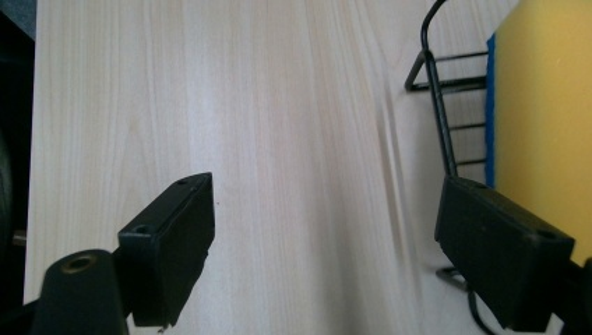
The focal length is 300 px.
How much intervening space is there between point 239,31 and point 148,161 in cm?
10.2

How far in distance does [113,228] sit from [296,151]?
120 mm

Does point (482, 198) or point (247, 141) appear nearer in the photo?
point (482, 198)

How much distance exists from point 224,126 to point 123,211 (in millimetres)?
80

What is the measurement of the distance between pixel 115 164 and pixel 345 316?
165mm

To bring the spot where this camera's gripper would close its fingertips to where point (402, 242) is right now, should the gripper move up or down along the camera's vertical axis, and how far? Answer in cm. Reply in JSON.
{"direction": "down", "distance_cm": 3.5}

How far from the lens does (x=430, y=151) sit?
0.17 m

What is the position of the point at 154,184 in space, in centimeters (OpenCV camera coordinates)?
(-8.7, 1.1, 18.6)

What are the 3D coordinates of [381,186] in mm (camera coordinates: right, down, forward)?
(49, 11, 173)

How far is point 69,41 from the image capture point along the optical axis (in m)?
0.21

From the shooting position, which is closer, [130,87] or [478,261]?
[478,261]

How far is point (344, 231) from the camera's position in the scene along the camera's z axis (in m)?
0.17

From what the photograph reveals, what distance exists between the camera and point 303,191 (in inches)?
6.96

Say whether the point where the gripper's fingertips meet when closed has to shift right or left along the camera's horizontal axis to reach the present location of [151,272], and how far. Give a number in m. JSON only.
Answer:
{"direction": "left", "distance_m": 0.035}

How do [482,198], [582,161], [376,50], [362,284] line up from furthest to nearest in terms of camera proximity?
[376,50], [362,284], [582,161], [482,198]

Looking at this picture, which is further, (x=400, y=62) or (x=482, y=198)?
(x=400, y=62)

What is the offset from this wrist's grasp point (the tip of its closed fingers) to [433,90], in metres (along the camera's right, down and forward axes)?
(0.054, -0.041, 0.024)

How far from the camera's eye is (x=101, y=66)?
0.20 m

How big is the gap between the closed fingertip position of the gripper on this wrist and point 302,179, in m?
0.07

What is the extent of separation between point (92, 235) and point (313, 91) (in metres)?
0.16

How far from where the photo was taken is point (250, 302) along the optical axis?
6.65 inches

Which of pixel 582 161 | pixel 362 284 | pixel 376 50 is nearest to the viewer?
pixel 582 161

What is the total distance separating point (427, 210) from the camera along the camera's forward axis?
0.17 meters

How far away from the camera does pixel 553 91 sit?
0.11 m

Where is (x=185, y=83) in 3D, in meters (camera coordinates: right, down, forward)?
(-0.071, -0.054, 0.195)

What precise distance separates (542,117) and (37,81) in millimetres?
284

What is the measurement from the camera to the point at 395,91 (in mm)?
182
